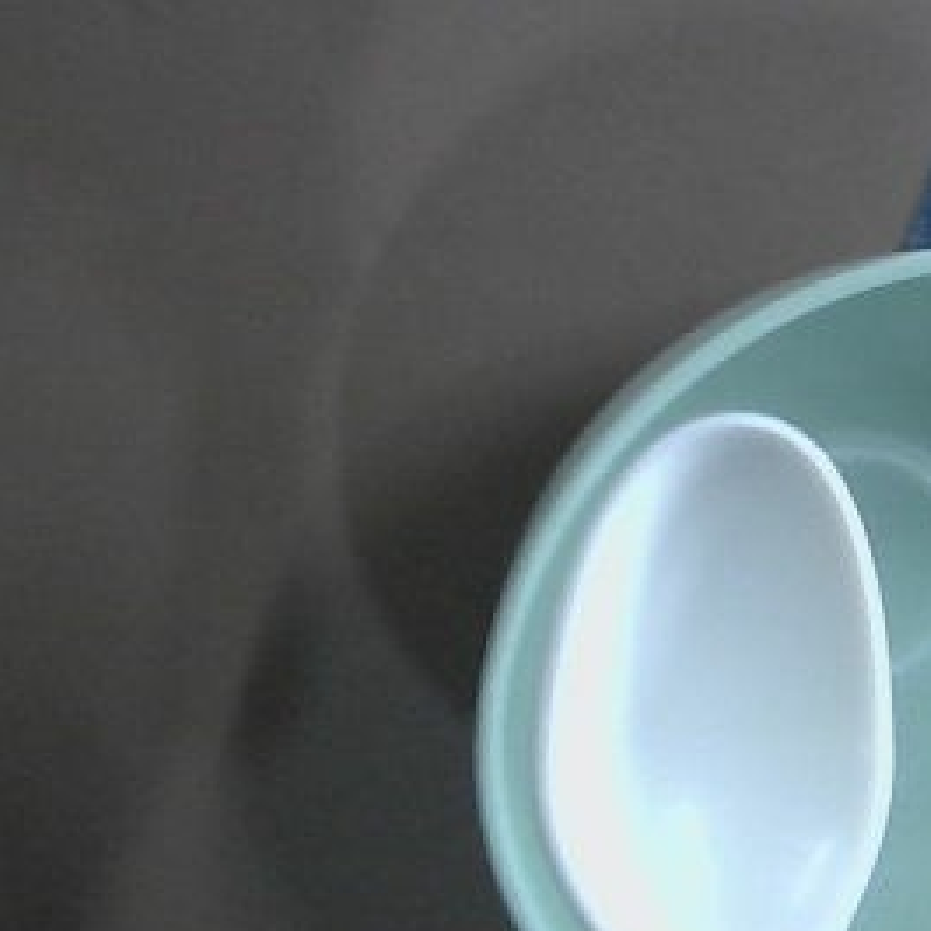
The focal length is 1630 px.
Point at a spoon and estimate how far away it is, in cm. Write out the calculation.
Position in the image: (719, 705)
Endpoints: (547, 820), (883, 820)
Apparent span = 883 − 547 = 336 px
Real span ≈ 3.2 cm
Depth = focal length × real span ÷ apparent span = 1630 × 3.2 ÷ 336 = 15.5 cm
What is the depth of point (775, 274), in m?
0.242
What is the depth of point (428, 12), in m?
0.222
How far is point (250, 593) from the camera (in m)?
0.238
